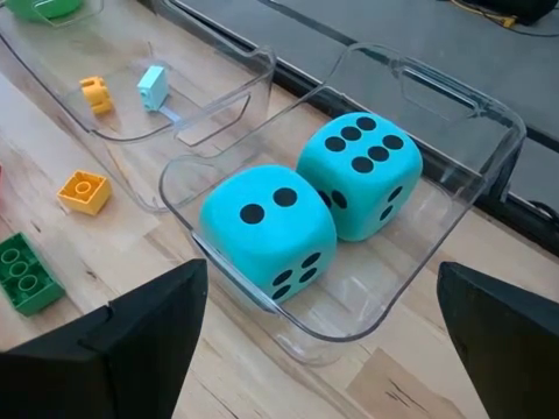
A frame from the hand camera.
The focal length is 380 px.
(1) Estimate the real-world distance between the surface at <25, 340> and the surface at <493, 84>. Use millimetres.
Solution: Close to 2347 mm.
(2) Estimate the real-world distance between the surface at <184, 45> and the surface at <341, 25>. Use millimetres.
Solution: Close to 2129 mm.
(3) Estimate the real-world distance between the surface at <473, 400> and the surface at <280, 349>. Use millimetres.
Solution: Close to 149 mm.
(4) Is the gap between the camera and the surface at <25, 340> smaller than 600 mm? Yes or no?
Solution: Yes.
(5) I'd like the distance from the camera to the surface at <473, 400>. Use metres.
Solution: Depth: 0.275 m.
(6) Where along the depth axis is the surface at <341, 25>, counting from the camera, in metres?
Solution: It's about 2.364 m away.
